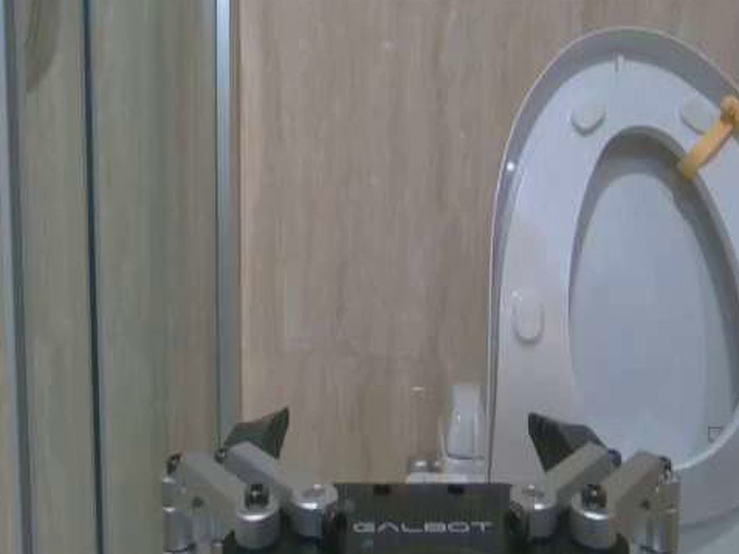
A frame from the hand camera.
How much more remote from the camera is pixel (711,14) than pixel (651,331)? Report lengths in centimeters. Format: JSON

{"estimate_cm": 23.6}

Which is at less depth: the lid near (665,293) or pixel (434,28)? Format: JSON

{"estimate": "lid near (665,293)"}

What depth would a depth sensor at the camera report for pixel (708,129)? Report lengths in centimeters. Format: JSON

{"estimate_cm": 53.5}

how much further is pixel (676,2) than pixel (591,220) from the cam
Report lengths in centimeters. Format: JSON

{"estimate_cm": 23.9}

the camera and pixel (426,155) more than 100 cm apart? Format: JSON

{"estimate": false}

